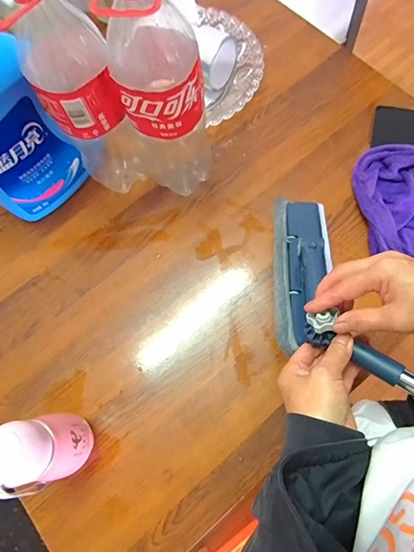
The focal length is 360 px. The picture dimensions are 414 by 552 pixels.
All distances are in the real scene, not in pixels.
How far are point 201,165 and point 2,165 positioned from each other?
0.303m

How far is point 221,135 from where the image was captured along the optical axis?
0.686 meters

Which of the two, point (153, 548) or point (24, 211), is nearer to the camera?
point (153, 548)

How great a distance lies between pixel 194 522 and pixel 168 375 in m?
0.190

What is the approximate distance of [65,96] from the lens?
0.444m

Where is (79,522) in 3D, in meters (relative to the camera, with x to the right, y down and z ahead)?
(-0.165, 0.322, 0.464)

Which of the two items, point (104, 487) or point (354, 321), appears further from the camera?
point (104, 487)

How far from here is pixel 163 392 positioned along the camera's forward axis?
1.680 feet

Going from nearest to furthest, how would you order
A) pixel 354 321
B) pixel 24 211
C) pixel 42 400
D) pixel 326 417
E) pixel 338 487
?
pixel 338 487, pixel 326 417, pixel 354 321, pixel 42 400, pixel 24 211

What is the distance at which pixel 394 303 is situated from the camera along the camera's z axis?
0.941ft

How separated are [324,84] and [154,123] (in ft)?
1.309

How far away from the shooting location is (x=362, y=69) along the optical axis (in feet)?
2.222

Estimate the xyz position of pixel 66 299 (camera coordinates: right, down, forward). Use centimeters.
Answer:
(-22.0, 3.9, 57.9)

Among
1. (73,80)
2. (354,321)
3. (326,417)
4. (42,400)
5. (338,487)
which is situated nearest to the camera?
(338,487)

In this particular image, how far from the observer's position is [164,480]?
0.472 metres

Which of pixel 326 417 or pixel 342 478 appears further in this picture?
pixel 326 417

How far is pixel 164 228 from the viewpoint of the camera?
0.607 m

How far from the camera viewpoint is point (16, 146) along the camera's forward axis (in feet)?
1.698

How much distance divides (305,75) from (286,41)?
85mm

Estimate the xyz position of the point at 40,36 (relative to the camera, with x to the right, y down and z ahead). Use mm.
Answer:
(-181, -261, 413)

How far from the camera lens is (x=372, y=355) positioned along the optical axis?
33.0 centimetres

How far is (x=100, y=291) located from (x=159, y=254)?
0.362 feet

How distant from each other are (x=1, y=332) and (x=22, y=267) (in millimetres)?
109
